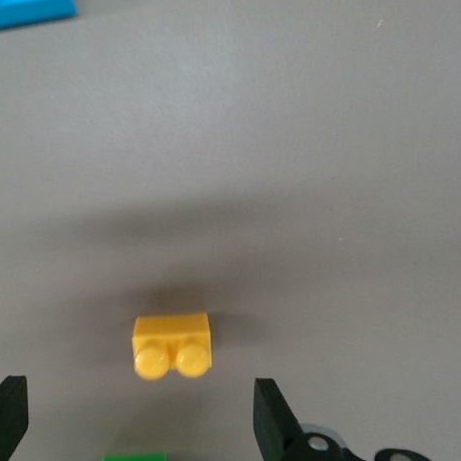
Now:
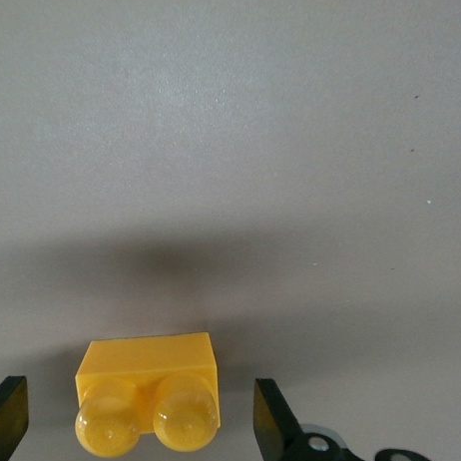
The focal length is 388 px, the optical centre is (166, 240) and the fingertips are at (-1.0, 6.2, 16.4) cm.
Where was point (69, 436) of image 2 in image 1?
[123, 373]
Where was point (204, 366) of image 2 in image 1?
[202, 334]
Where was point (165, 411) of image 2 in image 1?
[181, 356]
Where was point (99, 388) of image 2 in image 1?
[145, 343]
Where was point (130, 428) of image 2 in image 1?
[163, 364]
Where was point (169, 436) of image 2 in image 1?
[184, 368]
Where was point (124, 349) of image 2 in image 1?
[157, 322]
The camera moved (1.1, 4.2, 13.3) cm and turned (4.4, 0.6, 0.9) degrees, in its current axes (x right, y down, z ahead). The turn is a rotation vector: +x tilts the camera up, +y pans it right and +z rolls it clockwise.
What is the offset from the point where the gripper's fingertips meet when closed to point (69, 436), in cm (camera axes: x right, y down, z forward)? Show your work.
Same point in image 1: (123, 373)
Lens distortion: small
Without the rotation = (123, 373) rotated by (-4.4, -0.6, -0.9) degrees = (120, 408)
Disparity in x = 120 - 69 = 51 px
Pixels from centre = 120 - 166 = -46 px
Depth = (focal length * move right - pixels from centre * move ahead) / disparity = (388 * 1.1 - (-46) * 13.3) / 51 = (426.8 - (-611.8)) / 51 = 1038.6 / 51 = 20.4 cm
Right of the camera = (x - centre x) * depth / focal length = (69 - 166) * 20.4 / 388 = -5.1 cm
Down from the camera = (y - centre y) * depth / focal length = (436 - 240) * 20.4 / 388 = 10.3 cm
From the fingertips = (right, down, depth) - fingertips = (-5.1, 10.3, 20.4) - (-1.0, 6.2, 16.4) = (-4.1, 4.1, 4.0) cm
Between the fingers? no
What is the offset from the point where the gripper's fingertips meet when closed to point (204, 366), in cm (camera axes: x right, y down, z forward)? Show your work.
Same point in image 1: (202, 334)
Lens distortion: small
Without the rotation = (202, 334) rotated by (-4.4, -0.6, -0.9) degrees = (200, 366)
Disparity in x = 200 - 204 = -4 px, too small to triangulate
Estimated depth: about 16.9 cm
Right of the camera = (x - centre x) * depth / focal length = (204 - 166) * 16.9 / 388 = 1.7 cm
Down from the camera = (y - centre y) * depth / focal length = (366 - 240) * 16.9 / 388 = 5.5 cm
From the fingertips = (right, down, depth) - fingertips = (1.7, 5.5, 16.9) - (-1.0, 6.2, 16.4) = (2.7, -0.7, 0.5) cm
Between the fingers? maybe
